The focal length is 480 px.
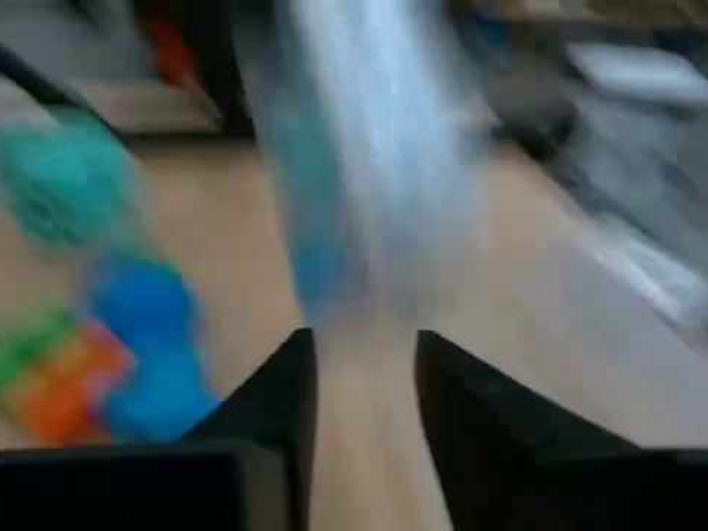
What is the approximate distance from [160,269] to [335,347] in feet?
0.433

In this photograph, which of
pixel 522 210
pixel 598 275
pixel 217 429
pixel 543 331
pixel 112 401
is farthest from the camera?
pixel 522 210

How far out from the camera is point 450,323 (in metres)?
0.357

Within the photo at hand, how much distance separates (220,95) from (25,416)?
1.320 ft

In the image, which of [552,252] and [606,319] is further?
[552,252]

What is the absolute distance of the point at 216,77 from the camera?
1.699ft

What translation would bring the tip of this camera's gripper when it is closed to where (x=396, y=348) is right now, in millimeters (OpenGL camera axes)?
(24, -39, -224)

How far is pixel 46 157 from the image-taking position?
340mm

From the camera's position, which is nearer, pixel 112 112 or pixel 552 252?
pixel 552 252

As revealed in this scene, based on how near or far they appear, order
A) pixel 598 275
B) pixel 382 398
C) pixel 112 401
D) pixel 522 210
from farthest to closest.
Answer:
1. pixel 522 210
2. pixel 598 275
3. pixel 382 398
4. pixel 112 401

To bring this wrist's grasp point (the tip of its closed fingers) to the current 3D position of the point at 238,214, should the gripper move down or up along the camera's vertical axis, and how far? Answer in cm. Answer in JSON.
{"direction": "up", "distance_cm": 6.6}

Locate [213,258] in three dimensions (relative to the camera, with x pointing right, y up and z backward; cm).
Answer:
(-11.5, 0.5, -38.4)

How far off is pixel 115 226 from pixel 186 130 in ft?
0.559

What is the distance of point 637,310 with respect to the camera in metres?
0.385

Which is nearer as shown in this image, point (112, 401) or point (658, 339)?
point (112, 401)

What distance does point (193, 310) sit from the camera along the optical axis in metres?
0.310

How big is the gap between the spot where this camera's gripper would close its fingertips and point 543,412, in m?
0.046

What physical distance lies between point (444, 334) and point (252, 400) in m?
0.291

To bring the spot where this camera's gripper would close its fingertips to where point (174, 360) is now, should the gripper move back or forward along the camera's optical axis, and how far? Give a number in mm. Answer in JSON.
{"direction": "forward", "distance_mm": 158}

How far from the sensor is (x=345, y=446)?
27.4 cm

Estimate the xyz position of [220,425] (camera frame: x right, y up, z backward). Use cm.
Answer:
(-1.8, -2.1, -6.2)

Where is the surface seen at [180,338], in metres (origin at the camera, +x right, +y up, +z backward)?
(-0.105, -0.044, -0.281)

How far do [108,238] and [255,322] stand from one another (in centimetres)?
15.9

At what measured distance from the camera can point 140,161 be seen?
49.0 cm

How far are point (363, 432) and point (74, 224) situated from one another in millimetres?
284

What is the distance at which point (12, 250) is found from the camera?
1.195 feet

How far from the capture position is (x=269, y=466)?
49mm
